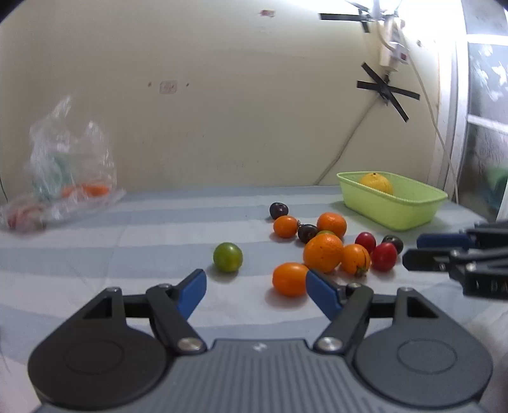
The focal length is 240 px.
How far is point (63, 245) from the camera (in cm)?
23.9
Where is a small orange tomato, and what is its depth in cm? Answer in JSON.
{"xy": [355, 255], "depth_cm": 21.5}
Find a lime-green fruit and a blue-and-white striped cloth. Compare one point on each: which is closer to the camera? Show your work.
Lime-green fruit: pixel (228, 257), depth ≈ 21.6 cm
Blue-and-white striped cloth: pixel (152, 238), depth ≈ 27.6 cm
Depths: 21.6 < 27.6
Closer to the camera: lime-green fruit
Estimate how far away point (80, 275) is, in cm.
19.5
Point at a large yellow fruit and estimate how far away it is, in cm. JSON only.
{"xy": [373, 179], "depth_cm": 35.6}
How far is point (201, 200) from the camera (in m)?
0.409
